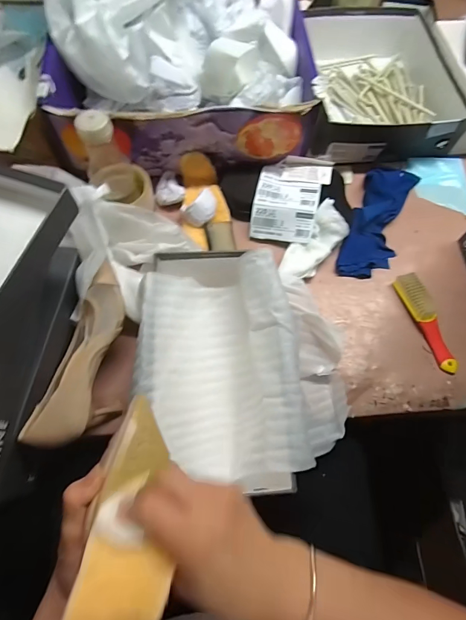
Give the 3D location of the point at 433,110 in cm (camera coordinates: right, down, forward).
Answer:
(37.9, -37.7, 67.8)

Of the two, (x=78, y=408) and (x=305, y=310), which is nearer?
(x=78, y=408)

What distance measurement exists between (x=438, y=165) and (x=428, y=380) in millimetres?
404

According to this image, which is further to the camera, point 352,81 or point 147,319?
point 352,81

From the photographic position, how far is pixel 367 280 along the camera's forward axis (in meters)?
0.585

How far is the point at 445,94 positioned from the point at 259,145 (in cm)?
36.9

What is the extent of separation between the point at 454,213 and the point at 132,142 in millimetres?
557

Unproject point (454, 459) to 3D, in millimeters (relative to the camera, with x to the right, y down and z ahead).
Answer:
(472, 318, 779)

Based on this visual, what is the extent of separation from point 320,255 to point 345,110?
0.338 meters

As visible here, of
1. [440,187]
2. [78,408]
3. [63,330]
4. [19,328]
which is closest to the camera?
[19,328]

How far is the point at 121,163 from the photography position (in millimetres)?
516

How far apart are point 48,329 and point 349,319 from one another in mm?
414

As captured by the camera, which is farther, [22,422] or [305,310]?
[305,310]

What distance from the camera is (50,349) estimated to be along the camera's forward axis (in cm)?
45.3

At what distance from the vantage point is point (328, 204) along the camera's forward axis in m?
0.573

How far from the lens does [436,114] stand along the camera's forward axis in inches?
26.53

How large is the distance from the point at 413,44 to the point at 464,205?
14.61 inches

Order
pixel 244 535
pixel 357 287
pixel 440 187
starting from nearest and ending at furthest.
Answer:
pixel 244 535, pixel 357 287, pixel 440 187

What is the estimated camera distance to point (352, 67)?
0.757 m

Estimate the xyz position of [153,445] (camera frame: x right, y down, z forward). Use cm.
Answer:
(-6.9, 11.7, 32.2)

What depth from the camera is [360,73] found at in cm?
74.0

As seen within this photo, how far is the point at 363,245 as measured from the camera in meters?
0.588

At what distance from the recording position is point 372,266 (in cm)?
58.2
